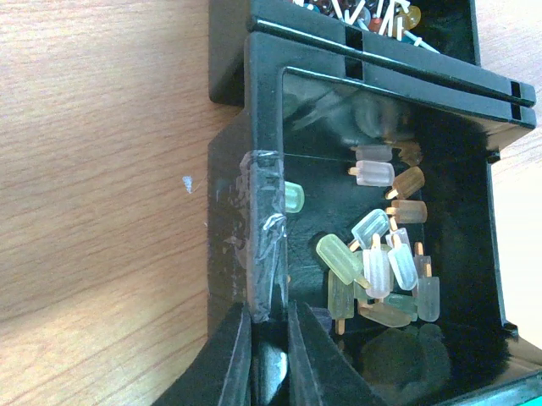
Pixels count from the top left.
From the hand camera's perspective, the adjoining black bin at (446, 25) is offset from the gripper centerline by 8.8 cm up.
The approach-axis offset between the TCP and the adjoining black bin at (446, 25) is 17.0 cm.
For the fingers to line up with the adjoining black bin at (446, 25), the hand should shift 11.4 cm right.
